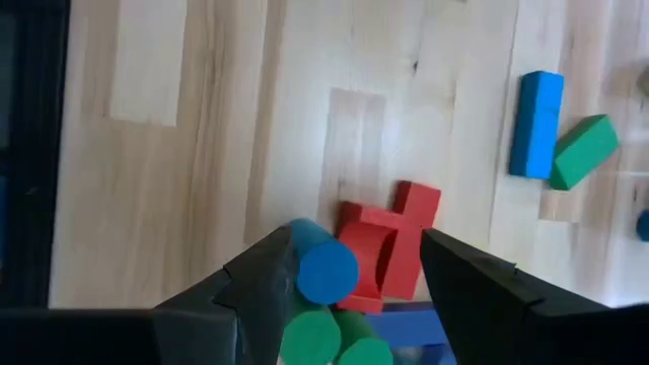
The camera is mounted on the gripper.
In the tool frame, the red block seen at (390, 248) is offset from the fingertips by 2.8 cm to the right, 5.5 cm down and 8.4 cm forward.
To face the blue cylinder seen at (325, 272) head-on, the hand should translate 1.3 cm to the left and 3.4 cm down.
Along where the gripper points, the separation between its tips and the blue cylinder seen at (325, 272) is 2.9 cm.
